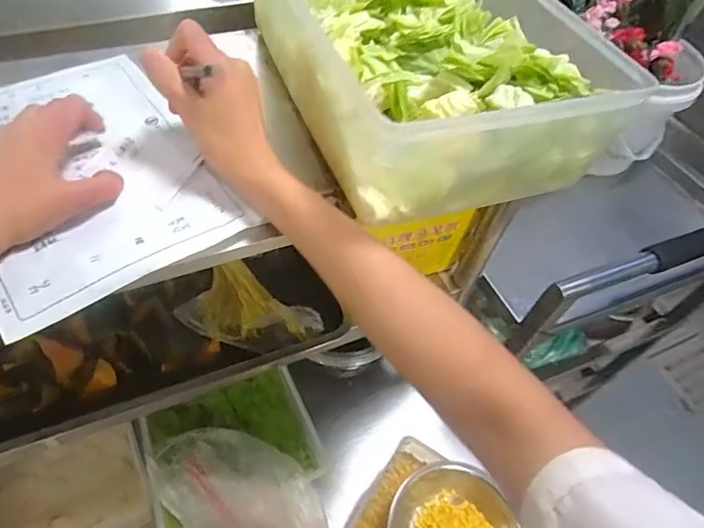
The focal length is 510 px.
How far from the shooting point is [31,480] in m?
0.762

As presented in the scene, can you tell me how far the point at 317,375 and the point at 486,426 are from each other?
70.9 centimetres

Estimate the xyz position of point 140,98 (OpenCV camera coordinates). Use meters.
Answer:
(-0.216, -0.169, 0.490)

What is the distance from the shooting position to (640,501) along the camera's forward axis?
283 mm

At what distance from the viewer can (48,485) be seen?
764 mm

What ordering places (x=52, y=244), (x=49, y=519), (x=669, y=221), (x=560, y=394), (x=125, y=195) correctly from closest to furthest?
(x=52, y=244) → (x=125, y=195) → (x=49, y=519) → (x=669, y=221) → (x=560, y=394)

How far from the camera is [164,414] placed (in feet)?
2.739

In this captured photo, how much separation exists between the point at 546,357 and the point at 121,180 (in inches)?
37.92

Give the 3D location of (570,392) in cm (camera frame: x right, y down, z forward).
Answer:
(61.5, 36.0, 153.0)

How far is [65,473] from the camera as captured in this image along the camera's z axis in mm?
772

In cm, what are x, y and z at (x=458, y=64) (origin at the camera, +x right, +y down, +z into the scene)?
(8.7, -16.6, 41.5)

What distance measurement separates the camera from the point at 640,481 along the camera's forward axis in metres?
0.293

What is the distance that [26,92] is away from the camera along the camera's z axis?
0.475 meters

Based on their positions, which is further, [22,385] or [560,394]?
[560,394]

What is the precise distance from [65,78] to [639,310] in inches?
49.88

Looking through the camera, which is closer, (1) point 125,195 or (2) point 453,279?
(1) point 125,195

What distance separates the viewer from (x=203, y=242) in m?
0.400

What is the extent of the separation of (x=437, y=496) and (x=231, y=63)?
2.369ft

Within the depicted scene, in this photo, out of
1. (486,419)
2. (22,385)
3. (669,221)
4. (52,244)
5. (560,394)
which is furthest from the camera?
(560,394)

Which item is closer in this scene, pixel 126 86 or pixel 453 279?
pixel 126 86

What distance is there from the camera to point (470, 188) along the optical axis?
426 millimetres

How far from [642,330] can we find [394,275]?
115.1 cm
